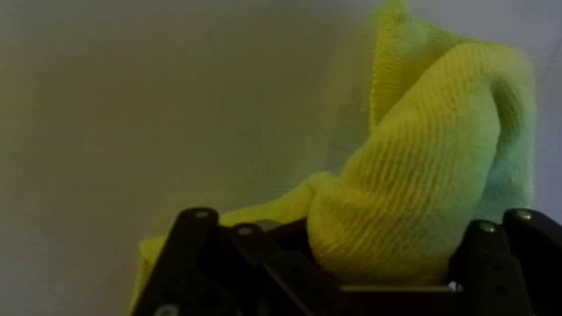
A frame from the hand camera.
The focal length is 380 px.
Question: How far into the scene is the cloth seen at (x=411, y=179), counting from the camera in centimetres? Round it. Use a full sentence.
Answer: The distance between the lens and the cloth seen at (x=411, y=179) is 11cm.

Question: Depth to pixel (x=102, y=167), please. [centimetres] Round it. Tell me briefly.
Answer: Judging by eye, pixel (x=102, y=167) is 19cm from the camera.

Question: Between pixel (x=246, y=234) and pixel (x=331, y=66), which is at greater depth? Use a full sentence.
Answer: Of the pair pixel (x=246, y=234) and pixel (x=331, y=66), the one farther out is pixel (x=331, y=66).

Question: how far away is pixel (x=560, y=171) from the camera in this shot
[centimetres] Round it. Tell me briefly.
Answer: The camera's distance to pixel (x=560, y=171) comes out to 19cm.

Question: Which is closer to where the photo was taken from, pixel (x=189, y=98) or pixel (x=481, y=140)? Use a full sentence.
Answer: Of pixel (x=189, y=98) and pixel (x=481, y=140), the lower depth value goes to pixel (x=481, y=140).

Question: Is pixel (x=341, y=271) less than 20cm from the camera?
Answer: Yes.

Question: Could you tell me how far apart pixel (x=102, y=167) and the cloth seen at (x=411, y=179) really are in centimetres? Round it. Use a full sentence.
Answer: The actual distance between pixel (x=102, y=167) and the cloth seen at (x=411, y=179) is close to 15cm.

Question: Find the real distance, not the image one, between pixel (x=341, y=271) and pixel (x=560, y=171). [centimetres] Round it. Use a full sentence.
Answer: A straight line from pixel (x=341, y=271) to pixel (x=560, y=171) would be 15cm long.

